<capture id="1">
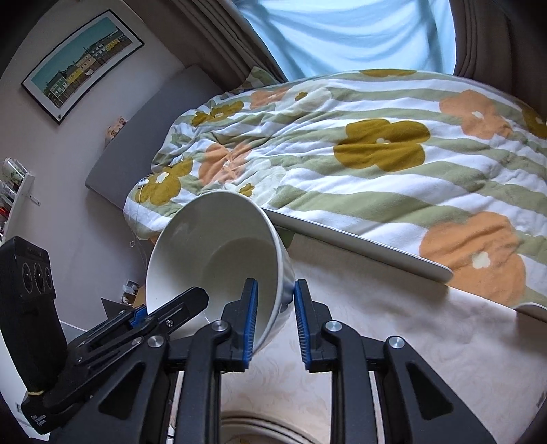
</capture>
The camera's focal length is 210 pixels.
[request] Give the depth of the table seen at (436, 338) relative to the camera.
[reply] 13.4 cm.
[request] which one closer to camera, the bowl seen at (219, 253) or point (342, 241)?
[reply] Looks like the bowl seen at (219, 253).
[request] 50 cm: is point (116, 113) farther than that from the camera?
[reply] Yep
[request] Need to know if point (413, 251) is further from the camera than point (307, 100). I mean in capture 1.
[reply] Nope
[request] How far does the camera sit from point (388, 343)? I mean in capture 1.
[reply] It's 6.4 cm away.
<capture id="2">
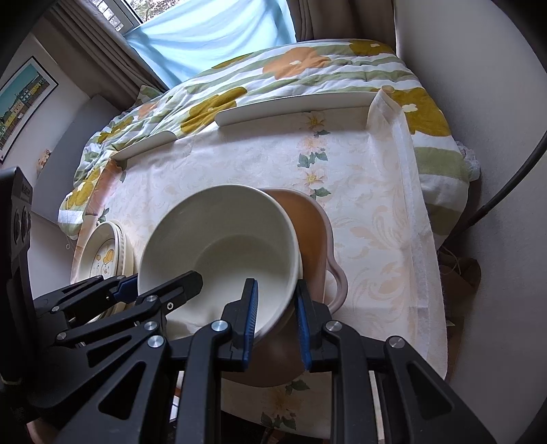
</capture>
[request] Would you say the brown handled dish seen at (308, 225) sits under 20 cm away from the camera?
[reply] Yep
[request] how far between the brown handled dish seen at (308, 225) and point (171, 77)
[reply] About 177.5 cm, straight-line.
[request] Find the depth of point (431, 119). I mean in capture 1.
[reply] Estimated at 42.7 cm.
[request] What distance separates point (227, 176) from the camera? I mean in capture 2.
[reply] It's 26.7 cm away.
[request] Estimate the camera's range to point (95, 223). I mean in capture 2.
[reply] Roughly 37.6 cm.
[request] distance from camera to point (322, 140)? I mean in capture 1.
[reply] Close to 58.7 cm.
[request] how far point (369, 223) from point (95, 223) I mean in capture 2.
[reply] Around 56.3 cm.
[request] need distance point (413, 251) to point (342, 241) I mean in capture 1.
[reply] ~23.0 cm
